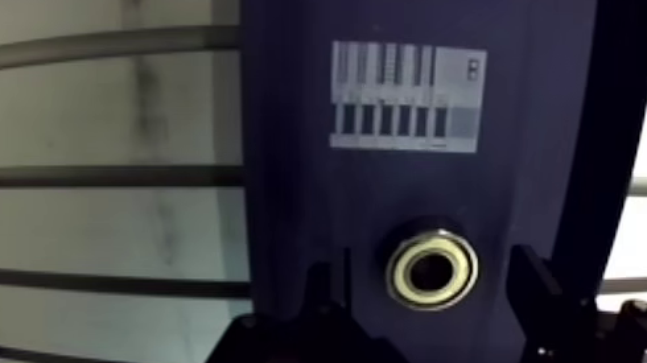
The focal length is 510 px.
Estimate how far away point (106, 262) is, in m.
0.20
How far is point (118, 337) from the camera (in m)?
0.21
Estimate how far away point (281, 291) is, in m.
0.19
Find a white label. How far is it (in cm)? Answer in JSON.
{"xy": [406, 86], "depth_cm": 16.0}
